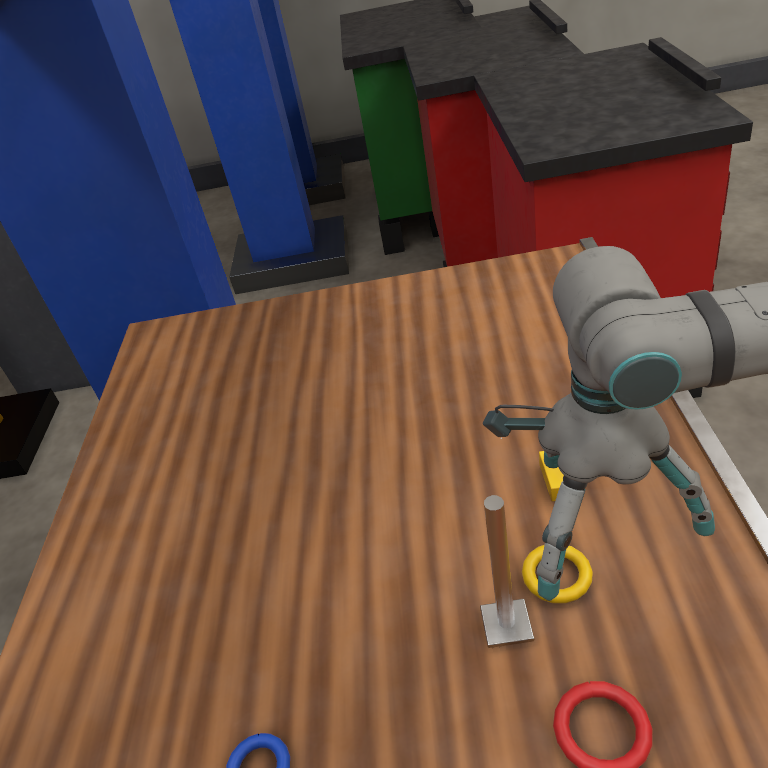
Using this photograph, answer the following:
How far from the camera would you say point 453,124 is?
2582 millimetres

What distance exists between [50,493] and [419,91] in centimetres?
192.8

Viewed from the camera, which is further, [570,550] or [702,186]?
[702,186]

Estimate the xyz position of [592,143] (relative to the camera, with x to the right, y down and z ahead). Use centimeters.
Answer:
(54.1, -62.4, 185.5)

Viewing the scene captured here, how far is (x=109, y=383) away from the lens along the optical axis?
1.518m

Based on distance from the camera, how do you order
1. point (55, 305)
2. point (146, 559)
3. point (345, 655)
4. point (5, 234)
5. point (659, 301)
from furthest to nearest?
1. point (5, 234)
2. point (55, 305)
3. point (146, 559)
4. point (345, 655)
5. point (659, 301)

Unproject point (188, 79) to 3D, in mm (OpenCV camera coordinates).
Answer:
(-1146, -1785, 4192)

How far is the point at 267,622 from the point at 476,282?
0.888m

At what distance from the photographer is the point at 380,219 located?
3391 millimetres

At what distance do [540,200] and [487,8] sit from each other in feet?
8.828

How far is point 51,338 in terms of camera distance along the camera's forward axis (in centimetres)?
289.0

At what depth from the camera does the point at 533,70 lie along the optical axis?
238.4 centimetres

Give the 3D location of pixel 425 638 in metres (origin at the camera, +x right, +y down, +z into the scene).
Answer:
(0.054, 0.333, 0.937)

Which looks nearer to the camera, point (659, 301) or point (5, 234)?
point (659, 301)

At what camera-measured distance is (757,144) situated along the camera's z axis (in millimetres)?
3747

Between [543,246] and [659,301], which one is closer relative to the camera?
[659,301]

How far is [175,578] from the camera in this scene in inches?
42.65

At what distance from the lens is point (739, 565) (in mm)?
942

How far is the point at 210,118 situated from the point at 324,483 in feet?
7.652

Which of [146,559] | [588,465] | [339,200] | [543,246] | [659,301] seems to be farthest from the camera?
[339,200]

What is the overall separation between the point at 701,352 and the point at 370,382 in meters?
0.890

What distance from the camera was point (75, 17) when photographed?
1424mm

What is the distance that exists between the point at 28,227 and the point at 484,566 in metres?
1.352
